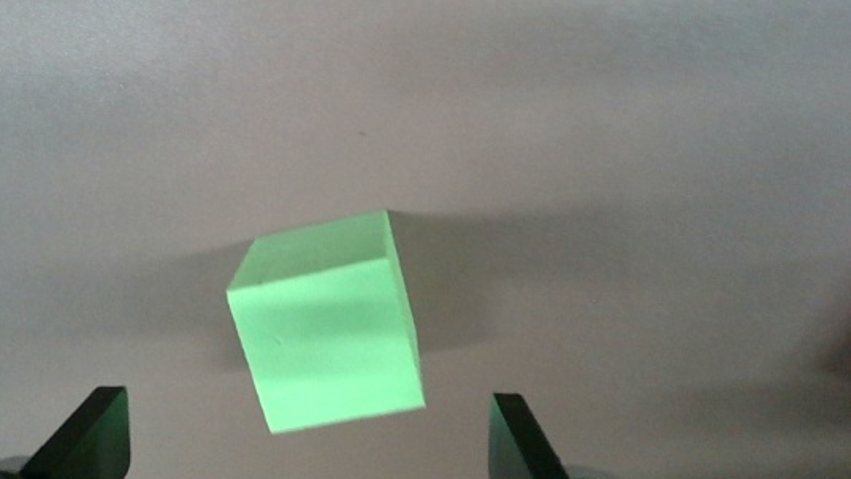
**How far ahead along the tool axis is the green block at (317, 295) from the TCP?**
0.058 m.

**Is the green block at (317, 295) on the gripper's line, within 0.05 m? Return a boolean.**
True

